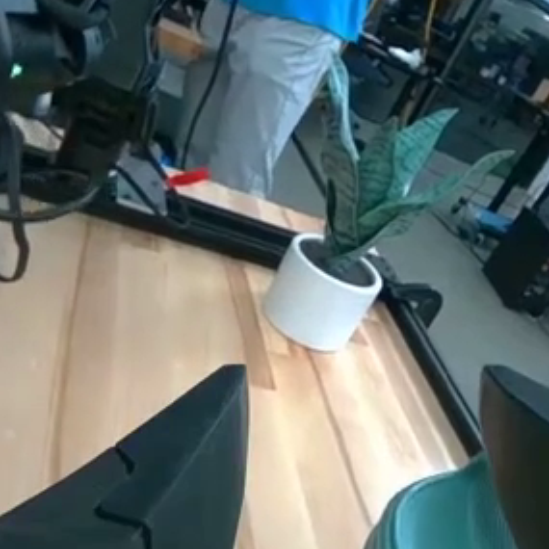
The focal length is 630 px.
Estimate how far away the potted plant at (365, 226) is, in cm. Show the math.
Real size ≈ 23.0 cm
Endpoints: (308, 347), (416, 121)
Apparent size = √((416 - 308)² + (347 - 121)²) = 250 px
Depth = focal length · real size / apparent size = 630 · 23.0 / 250 = 58.0 cm
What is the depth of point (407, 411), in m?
0.583
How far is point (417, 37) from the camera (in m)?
4.696
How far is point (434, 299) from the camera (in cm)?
76.3
